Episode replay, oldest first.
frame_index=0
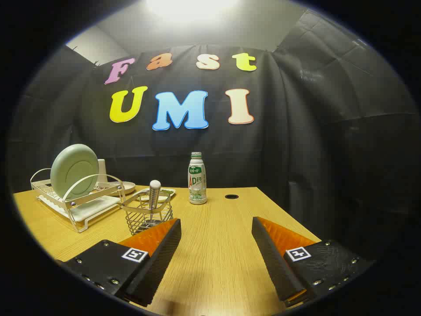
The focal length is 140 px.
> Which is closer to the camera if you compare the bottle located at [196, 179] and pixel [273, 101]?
The bottle located at [196, 179].
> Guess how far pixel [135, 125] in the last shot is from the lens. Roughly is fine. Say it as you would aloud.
Eighty-four centimetres.
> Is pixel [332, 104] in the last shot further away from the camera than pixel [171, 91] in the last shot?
No.
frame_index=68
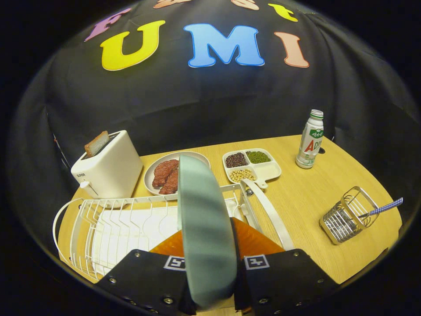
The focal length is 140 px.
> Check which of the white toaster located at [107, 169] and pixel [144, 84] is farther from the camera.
Pixel [144, 84].
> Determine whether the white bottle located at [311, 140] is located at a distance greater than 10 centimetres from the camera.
Yes.
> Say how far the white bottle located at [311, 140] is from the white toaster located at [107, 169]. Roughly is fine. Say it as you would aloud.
Fifty-one centimetres.
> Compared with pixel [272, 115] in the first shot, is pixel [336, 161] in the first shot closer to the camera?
Yes.
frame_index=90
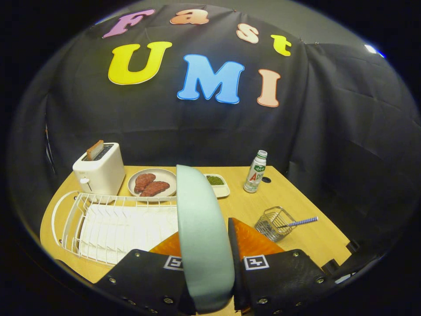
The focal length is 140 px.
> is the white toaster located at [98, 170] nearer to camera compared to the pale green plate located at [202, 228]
No.
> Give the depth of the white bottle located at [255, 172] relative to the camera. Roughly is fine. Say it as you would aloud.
Fifty centimetres.
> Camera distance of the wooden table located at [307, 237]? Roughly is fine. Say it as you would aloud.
Thirty-one centimetres.
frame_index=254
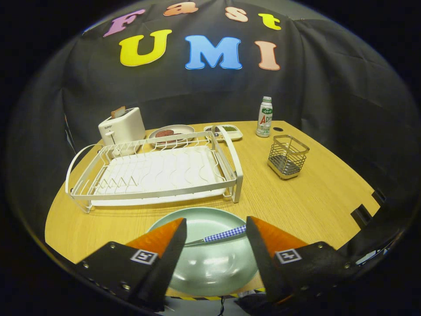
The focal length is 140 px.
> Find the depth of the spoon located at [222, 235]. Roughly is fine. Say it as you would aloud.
Nineteen centimetres.
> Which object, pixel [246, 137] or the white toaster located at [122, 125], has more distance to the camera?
Pixel [246, 137].
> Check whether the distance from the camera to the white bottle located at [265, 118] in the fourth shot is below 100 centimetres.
Yes.
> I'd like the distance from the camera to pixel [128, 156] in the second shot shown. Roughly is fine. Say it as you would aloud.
Thirty-seven centimetres.
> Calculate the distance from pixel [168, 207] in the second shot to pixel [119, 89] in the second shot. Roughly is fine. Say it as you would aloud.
Fifty-eight centimetres.
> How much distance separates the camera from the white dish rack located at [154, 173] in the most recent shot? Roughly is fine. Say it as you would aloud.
Thirty-seven centimetres.
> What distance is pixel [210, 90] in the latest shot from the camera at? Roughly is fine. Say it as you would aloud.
Seventy-seven centimetres.
